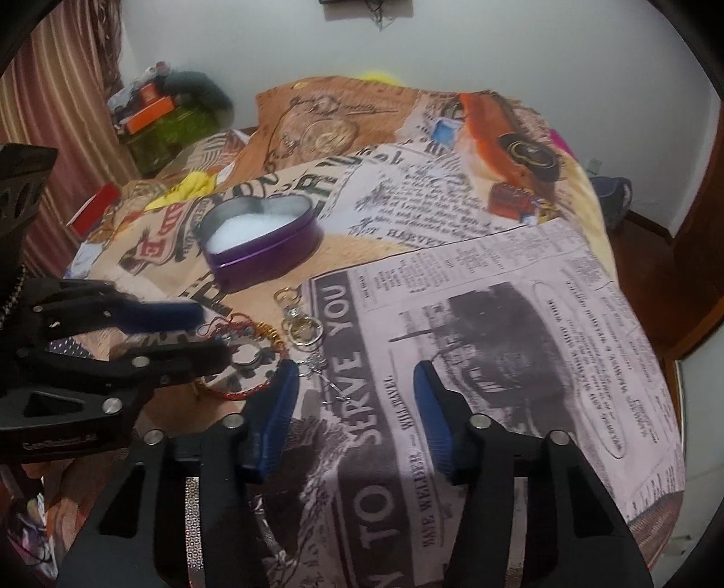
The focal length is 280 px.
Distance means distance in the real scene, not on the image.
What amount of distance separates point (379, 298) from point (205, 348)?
110 mm

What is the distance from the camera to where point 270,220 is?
0.230 m

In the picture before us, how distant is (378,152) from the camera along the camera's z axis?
0.353 metres

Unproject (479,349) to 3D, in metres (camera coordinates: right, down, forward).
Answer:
(0.073, 0.029, 0.147)

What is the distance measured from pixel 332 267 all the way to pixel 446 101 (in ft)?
2.207

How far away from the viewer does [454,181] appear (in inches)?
10.39

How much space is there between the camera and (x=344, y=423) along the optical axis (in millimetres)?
123

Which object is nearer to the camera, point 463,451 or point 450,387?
point 463,451

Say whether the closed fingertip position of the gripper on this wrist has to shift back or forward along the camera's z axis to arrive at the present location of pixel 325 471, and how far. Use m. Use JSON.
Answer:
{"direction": "back", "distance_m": 0.033}

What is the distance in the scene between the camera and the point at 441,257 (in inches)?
8.01

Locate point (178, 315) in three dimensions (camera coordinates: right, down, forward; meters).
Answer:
(-0.098, 0.009, 0.136)

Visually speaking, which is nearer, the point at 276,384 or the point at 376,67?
the point at 276,384

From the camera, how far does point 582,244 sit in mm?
194

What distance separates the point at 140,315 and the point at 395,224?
0.203m

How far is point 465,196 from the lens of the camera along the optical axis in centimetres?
24.7

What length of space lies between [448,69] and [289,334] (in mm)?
1398

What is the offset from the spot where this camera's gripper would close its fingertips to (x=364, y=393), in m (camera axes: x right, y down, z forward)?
(0.005, 0.012, 0.009)

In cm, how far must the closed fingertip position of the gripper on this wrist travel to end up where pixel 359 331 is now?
4.1

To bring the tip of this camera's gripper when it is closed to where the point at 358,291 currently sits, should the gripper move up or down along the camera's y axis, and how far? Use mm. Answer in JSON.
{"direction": "up", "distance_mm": 42}

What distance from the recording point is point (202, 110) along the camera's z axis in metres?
1.216

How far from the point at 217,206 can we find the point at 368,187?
5.99 inches

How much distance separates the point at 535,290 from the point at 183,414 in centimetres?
23.6

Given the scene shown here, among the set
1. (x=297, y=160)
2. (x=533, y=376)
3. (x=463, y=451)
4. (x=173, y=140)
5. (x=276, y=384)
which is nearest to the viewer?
(x=463, y=451)

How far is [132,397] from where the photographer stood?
7.4 centimetres

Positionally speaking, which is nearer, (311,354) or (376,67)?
(311,354)

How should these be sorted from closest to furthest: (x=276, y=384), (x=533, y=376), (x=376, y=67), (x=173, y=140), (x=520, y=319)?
(x=276, y=384)
(x=533, y=376)
(x=520, y=319)
(x=376, y=67)
(x=173, y=140)

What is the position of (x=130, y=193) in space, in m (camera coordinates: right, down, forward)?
(-0.830, -0.395, 0.740)
